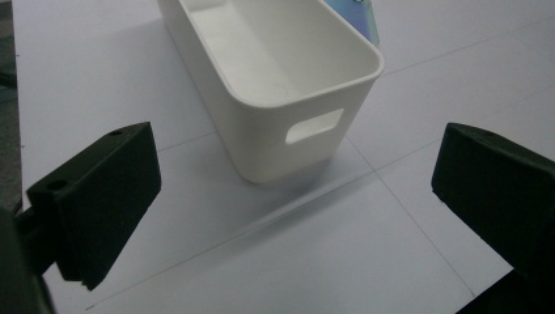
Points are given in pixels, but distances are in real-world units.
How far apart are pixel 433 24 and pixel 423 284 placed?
339 mm

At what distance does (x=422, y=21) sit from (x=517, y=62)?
0.122 meters

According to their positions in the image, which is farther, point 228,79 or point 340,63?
point 228,79

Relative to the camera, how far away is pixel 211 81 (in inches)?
6.99

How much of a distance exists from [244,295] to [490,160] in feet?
0.499

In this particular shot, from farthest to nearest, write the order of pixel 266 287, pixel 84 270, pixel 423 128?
pixel 423 128 > pixel 266 287 > pixel 84 270

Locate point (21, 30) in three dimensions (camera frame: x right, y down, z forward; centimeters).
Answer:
(-27.3, -13.5, 30.2)

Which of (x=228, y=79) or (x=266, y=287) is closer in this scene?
(x=266, y=287)

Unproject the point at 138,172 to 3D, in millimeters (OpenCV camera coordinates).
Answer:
(-39, 4, 80)

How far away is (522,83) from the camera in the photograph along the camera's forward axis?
0.317 meters

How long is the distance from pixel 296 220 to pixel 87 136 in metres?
0.183

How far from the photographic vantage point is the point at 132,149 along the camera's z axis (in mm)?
77

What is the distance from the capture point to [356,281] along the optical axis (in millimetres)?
183

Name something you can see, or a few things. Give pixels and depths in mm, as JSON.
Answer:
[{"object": "bin", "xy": [275, 72], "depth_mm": 290}, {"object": "phone", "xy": [359, 16], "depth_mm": 371}]

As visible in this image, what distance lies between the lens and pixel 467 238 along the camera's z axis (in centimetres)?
20.7

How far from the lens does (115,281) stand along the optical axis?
0.172 m

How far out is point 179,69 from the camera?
28.6 centimetres

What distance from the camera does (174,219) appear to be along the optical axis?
0.651 ft
